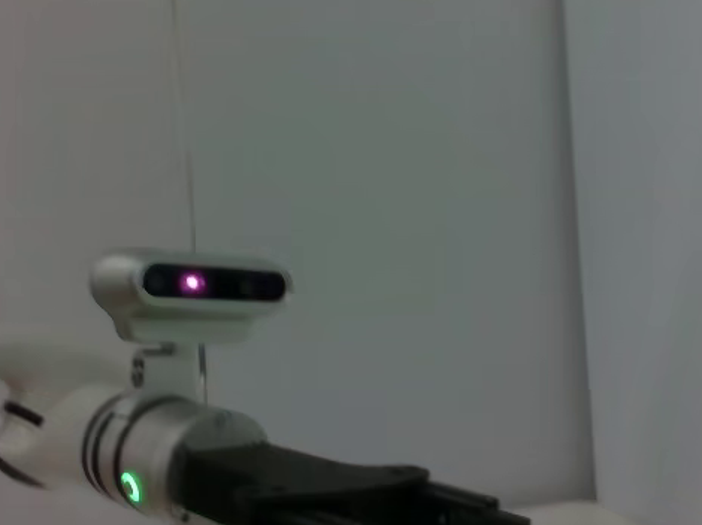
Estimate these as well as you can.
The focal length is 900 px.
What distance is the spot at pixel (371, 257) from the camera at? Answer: 80.8 cm
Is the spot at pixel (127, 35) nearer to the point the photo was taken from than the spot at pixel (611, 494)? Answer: yes
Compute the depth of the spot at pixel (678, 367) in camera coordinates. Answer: 73.8 cm
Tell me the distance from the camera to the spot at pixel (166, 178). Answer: 74.9 cm
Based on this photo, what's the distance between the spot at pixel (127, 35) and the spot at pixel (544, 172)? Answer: 39.3 cm
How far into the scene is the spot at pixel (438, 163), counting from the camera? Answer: 81.9 cm
